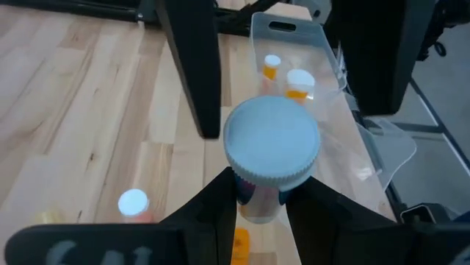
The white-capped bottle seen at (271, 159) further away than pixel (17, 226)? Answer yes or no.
No.
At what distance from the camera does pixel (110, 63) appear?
0.418 m.
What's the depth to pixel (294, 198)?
0.088 m.
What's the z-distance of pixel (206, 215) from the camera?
0.063 m.
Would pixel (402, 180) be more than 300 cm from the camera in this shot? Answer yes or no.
No.
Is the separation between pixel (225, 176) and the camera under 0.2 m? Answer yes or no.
Yes.
